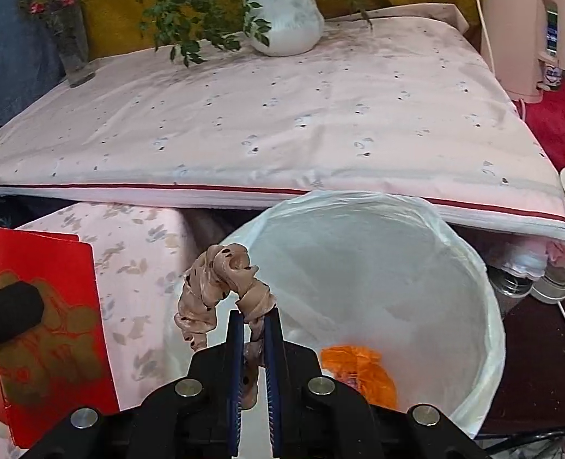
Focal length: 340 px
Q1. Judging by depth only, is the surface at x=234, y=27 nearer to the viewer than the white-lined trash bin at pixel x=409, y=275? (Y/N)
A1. N

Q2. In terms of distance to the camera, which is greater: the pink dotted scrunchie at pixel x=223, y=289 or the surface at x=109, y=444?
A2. pink dotted scrunchie at pixel x=223, y=289

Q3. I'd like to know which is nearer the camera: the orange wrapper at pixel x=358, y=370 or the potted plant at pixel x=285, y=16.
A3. orange wrapper

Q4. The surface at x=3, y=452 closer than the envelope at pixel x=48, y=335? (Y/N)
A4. N

